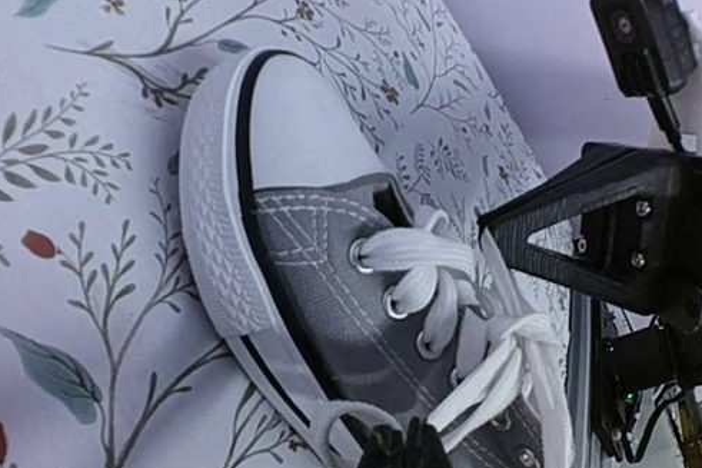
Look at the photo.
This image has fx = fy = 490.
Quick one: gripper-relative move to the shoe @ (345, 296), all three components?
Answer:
15 millimetres left; 11 millimetres up; 37 millimetres forward.
